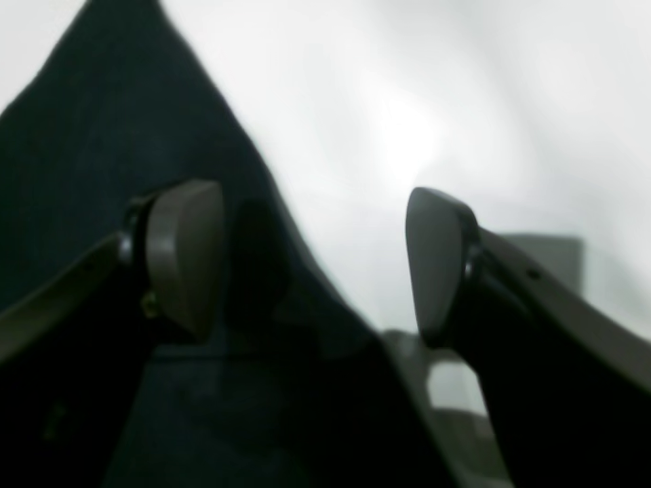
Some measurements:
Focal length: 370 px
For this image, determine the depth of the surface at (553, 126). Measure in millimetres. 136 millimetres.
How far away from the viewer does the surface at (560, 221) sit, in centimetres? 13.7 centimetres.
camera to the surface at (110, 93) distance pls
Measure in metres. 0.141 metres.
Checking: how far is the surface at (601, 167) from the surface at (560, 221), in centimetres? 2.2 centimetres.
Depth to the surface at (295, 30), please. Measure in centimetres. 14.9 centimetres.
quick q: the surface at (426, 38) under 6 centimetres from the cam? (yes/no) No.
